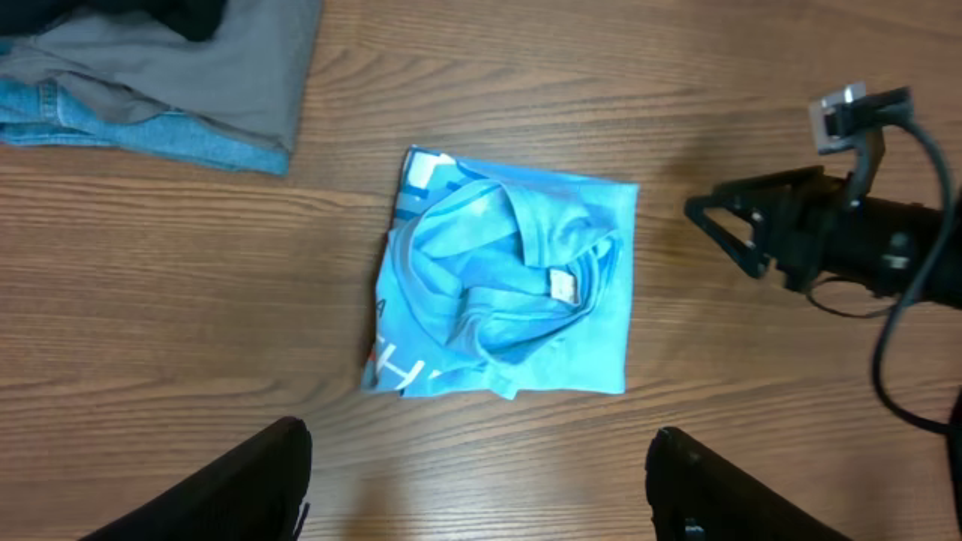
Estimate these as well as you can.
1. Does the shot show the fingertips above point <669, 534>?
yes
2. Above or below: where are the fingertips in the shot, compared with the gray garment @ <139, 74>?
below
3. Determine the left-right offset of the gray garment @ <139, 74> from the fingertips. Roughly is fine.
23 centimeters left
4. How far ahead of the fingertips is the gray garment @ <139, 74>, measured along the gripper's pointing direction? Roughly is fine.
28 centimeters
